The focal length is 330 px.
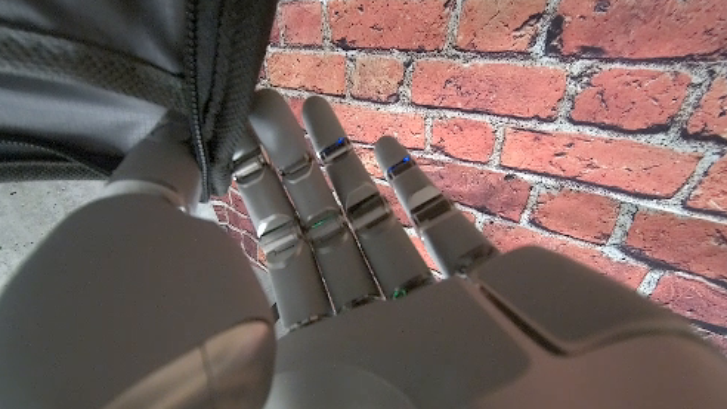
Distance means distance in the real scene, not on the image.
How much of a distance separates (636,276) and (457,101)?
303 millimetres

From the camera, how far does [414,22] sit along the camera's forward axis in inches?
18.18

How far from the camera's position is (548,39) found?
400mm

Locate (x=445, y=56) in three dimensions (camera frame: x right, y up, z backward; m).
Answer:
(0.102, 0.175, -0.457)

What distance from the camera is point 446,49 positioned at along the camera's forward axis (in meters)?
0.453

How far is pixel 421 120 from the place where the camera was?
513 mm

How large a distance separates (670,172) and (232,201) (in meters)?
0.874

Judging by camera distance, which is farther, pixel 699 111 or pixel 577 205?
pixel 577 205

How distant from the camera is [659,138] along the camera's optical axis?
0.397 metres

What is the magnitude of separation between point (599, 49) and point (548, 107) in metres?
0.065

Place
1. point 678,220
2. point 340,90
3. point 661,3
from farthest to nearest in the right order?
point 340,90 > point 678,220 > point 661,3

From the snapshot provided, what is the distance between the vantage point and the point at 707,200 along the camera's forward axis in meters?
0.401

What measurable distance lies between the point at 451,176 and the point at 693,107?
9.87 inches

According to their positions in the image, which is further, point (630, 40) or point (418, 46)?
point (418, 46)

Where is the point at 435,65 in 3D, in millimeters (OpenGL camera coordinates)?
(91, 169, -469)

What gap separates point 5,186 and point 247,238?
0.564 m

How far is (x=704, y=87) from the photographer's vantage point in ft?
1.193

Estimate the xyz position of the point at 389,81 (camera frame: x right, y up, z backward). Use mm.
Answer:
(34, 166, -510)

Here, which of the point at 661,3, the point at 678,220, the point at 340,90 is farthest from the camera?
the point at 340,90

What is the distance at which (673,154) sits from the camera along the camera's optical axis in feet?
1.305

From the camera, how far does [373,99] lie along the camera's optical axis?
53.5 cm

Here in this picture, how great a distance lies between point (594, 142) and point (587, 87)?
60 mm

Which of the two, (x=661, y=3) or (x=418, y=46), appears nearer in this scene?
(x=661, y=3)
